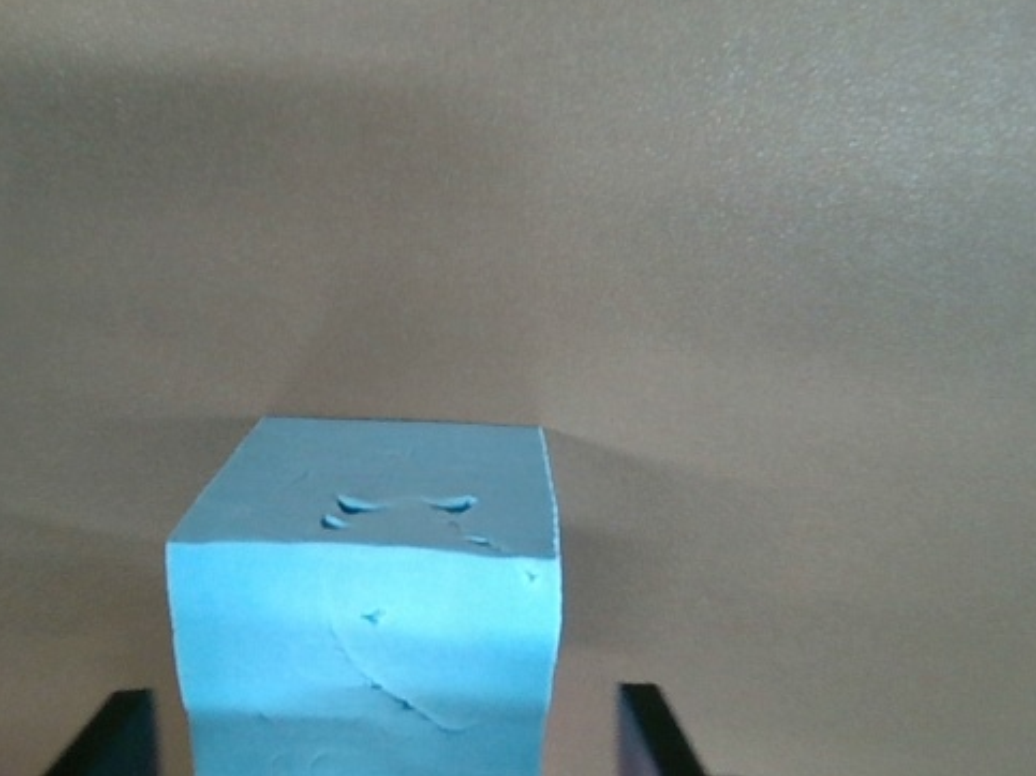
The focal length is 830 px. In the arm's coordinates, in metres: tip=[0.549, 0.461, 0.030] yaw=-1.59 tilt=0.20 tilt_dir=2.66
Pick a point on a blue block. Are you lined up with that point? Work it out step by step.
Blue block: at (363, 637)
Going straight down, the gripper lands at: (388, 706)
Offset right in the picture ≈ 0.001 m
Offset up in the picture ≈ 0.034 m
Picture right, in the arm's axes = (cos(yaw), sin(yaw)) = (cos(-1.59), sin(-1.59)) = (-0.019, -1.000)
Picture up, in the arm's axes = (-sin(yaw), cos(yaw)) = (1.000, -0.019)
Move = offset right · picture right + offset up · picture up = 0.001 · (-0.019, -1.000) + 0.034 · (1.000, -0.019) = (0.034, -0.002) m
Goal = tip + move = (0.549, 0.461) + (0.034, -0.002) = (0.583, 0.459) m
Length of the move = √(0.034² + (-0.002)²) = 0.034 m
Lined up (within 0.02 m)? 0.034 ≥ 0.02, so no
